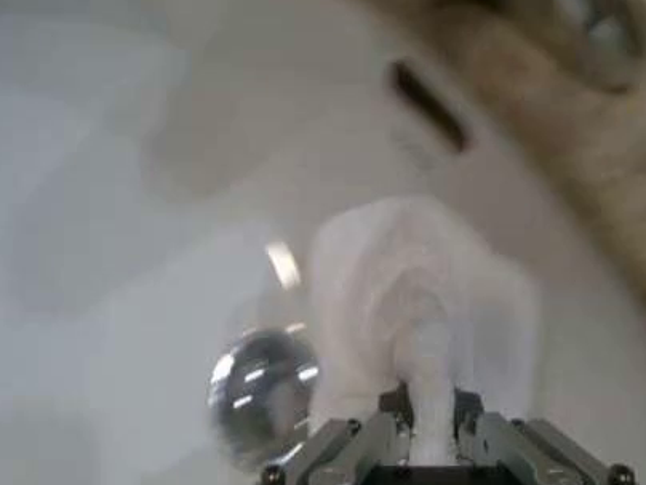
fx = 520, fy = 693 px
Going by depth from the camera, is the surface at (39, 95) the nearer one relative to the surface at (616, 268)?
No.
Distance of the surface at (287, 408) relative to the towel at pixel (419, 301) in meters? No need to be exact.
The distance is about 0.12 meters.
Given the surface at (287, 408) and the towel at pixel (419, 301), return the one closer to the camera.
The towel at pixel (419, 301) is the nearer one.
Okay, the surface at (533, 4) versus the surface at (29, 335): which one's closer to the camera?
The surface at (533, 4) is in front.
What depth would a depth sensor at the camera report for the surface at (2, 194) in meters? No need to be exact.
Maybe 0.30 meters.
